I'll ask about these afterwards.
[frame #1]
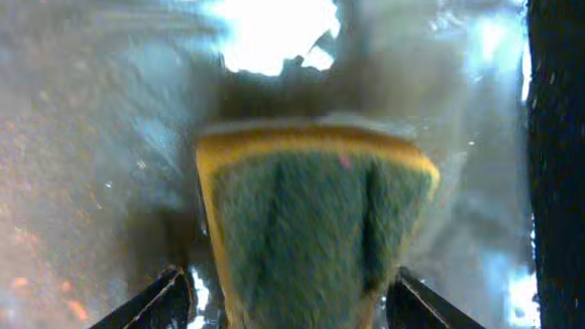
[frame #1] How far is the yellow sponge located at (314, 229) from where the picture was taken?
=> 74 mm
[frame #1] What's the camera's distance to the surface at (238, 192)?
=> 73 mm
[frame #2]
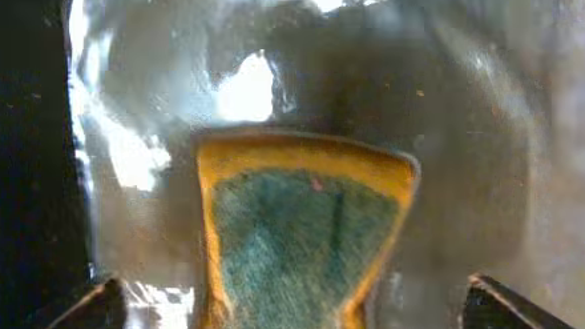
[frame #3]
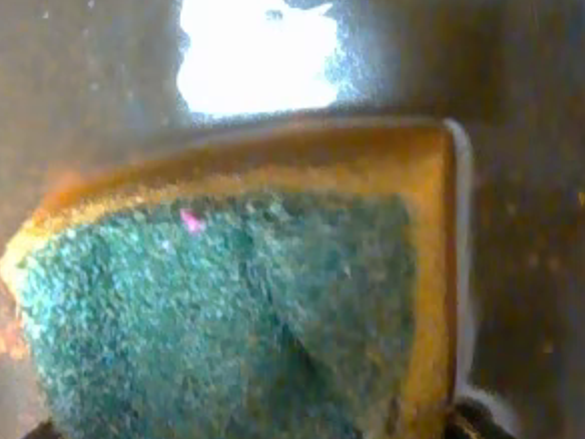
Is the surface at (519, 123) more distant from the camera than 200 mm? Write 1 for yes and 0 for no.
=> 0
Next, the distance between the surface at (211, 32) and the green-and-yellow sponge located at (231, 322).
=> 39 mm
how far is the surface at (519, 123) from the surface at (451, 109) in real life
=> 9 mm
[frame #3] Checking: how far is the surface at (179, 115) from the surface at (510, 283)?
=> 51 mm
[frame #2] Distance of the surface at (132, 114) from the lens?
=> 117 mm
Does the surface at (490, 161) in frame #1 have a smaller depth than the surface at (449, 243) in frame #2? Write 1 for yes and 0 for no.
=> 1
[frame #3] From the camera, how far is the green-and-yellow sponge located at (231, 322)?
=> 75 mm
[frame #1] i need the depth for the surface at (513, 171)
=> 93 mm
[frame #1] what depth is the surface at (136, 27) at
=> 79 mm
